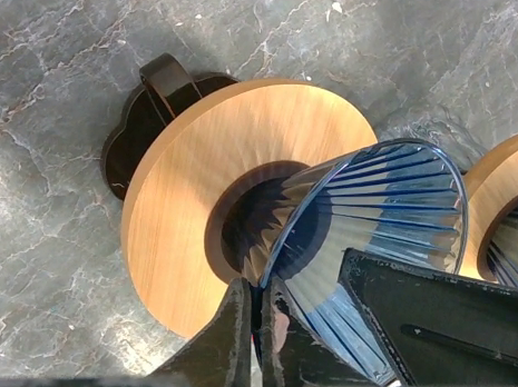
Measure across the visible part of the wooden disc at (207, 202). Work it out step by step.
Real span ≈ 10.0 cm
Edges: (133, 282), (316, 86)
Span in pixels = √((316 - 133)² + (282 - 86)²) = 268 px
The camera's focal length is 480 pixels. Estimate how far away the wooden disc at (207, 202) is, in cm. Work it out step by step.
Distance = focal length · real span / span in pixels = 480 · 10.0 / 268 = 17.9 cm
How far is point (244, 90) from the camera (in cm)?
16.8
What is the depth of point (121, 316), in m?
0.30
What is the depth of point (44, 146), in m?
0.23
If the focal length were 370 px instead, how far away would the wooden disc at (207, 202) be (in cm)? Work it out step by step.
Distance = focal length · real span / span in pixels = 370 · 10.0 / 268 = 13.8 cm
